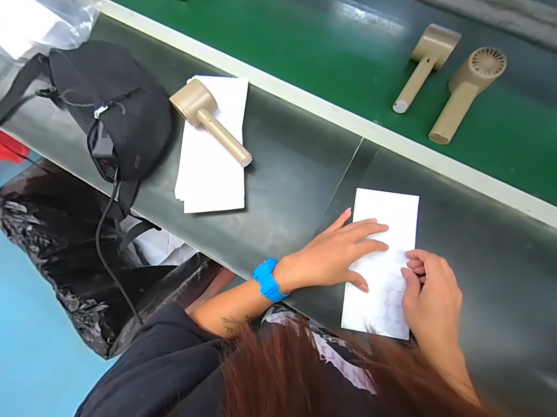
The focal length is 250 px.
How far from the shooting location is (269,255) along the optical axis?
0.409 meters

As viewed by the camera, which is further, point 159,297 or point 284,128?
point 159,297

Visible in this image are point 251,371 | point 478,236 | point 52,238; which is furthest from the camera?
point 52,238

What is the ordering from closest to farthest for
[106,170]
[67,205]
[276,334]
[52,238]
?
[276,334] < [106,170] < [52,238] < [67,205]

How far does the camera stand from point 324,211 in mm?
406

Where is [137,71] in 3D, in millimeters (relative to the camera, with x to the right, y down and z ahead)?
(-252, -246, 440)

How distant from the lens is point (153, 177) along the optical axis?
0.443 meters

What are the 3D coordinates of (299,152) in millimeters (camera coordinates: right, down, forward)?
(38, -99, 438)

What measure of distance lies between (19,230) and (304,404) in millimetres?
716

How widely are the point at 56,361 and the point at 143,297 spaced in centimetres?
119.5

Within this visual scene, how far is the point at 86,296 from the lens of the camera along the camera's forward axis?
53.0cm

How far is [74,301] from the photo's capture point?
0.516 m

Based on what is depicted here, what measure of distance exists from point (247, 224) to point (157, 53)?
0.374m

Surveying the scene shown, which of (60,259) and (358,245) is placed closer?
(358,245)

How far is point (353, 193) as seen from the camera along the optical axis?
40.7 centimetres

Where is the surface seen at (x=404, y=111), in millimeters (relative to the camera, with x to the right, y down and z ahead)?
(217, -168, 422)

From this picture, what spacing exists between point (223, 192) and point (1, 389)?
1609mm

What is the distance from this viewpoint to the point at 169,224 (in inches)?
16.53

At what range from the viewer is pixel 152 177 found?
443 millimetres

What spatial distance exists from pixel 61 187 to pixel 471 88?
95.8 cm

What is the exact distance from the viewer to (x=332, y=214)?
0.402 metres

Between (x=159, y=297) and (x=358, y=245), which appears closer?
(x=358, y=245)

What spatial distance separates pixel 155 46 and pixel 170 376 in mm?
551
